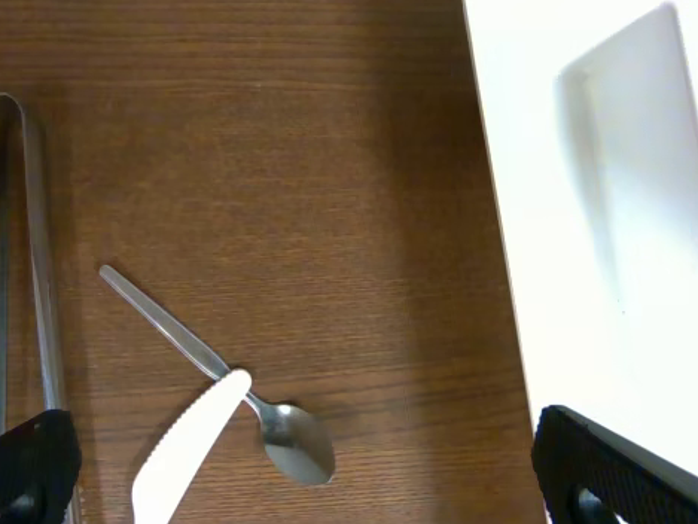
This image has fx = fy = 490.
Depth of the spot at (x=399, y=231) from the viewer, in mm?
240 mm
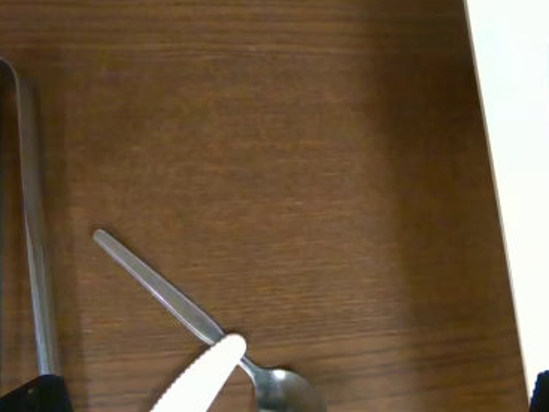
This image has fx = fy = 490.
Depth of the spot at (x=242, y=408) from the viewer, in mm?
220 mm
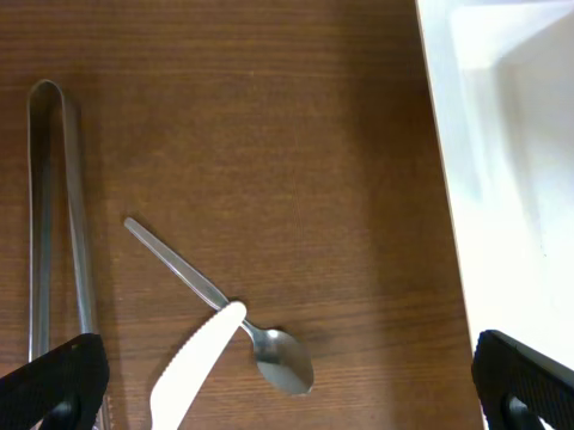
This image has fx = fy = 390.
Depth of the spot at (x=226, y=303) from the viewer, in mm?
225 mm
